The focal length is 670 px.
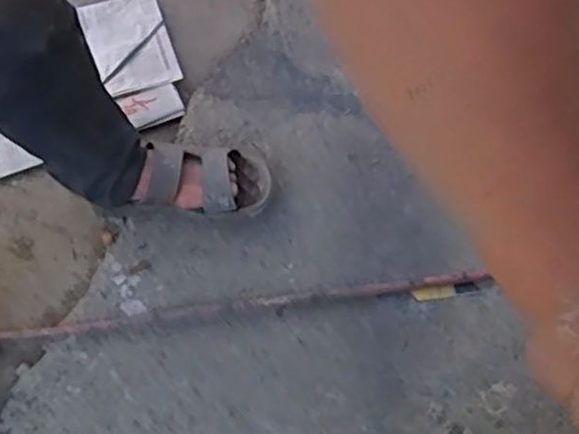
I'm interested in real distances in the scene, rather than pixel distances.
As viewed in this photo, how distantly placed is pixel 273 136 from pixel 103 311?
1.033 ft

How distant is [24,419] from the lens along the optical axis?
80.5 centimetres

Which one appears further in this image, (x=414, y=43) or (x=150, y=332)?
(x=150, y=332)

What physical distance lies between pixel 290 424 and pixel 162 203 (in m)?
0.307

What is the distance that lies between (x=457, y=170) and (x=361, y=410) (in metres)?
0.587

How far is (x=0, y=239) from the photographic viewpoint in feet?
3.007

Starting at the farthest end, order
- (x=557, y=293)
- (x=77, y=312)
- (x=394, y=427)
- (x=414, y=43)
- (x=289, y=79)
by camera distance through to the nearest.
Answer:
1. (x=289, y=79)
2. (x=77, y=312)
3. (x=394, y=427)
4. (x=557, y=293)
5. (x=414, y=43)

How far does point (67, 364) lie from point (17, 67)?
1.177 ft

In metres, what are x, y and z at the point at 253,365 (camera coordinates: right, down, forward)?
(-0.039, 0.171, 0.804)

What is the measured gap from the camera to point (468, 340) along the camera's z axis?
2.602 feet

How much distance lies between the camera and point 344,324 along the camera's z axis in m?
0.814

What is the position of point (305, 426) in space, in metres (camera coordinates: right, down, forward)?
(0.020, 0.231, 0.768)

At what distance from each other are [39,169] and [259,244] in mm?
325

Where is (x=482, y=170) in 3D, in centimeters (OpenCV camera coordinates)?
(6.7, -1.6, 22.7)

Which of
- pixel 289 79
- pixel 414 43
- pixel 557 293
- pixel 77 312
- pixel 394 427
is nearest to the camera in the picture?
pixel 414 43

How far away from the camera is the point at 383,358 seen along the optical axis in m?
0.795

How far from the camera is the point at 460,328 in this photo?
801 millimetres

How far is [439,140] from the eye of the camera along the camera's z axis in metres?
0.229

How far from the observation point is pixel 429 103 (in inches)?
8.69

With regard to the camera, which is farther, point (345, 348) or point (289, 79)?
point (289, 79)

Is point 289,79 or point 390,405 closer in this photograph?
point 390,405

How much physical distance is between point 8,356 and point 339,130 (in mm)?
498

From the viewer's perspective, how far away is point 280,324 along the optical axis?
82.0 centimetres
